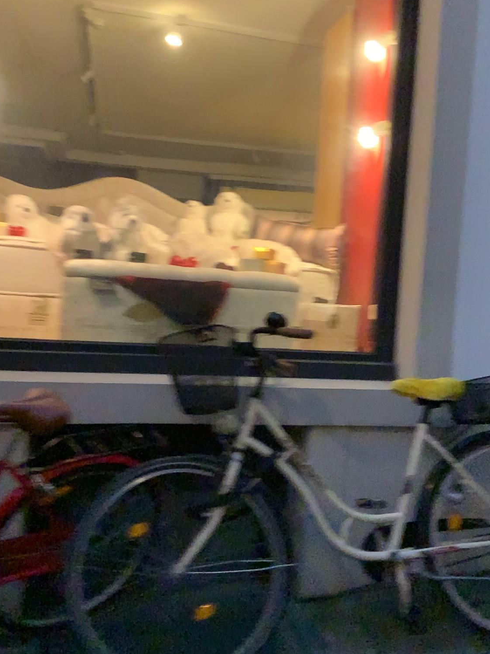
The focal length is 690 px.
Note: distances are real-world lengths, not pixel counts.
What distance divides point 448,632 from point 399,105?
204cm

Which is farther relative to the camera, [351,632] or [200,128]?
[200,128]

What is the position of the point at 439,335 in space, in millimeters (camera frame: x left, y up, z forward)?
(-797, -33, 2821)

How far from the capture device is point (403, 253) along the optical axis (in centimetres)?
280

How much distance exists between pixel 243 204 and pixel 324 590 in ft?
5.13

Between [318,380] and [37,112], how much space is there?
1.46 meters

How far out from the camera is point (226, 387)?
238 cm

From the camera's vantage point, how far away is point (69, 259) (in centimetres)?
269

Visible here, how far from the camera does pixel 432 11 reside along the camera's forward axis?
272 centimetres

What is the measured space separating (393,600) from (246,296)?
1330 mm

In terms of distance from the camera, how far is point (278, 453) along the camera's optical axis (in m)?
2.41

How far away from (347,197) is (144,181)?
0.87 meters

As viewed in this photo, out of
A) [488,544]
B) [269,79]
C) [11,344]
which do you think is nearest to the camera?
[488,544]

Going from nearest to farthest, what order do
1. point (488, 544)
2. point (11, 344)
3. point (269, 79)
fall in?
point (488, 544)
point (11, 344)
point (269, 79)

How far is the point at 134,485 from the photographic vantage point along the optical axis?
2.56m

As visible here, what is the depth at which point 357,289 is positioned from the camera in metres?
3.00

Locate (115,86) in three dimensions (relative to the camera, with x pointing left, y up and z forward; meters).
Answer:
(0.50, 0.92, 2.66)

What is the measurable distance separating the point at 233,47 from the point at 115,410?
1508 mm

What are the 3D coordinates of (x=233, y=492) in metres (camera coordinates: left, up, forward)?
(0.05, -0.65, 2.75)

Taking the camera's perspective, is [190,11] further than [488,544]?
Yes

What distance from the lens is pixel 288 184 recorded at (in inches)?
113

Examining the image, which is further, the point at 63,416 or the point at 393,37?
the point at 393,37

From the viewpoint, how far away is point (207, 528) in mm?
2620
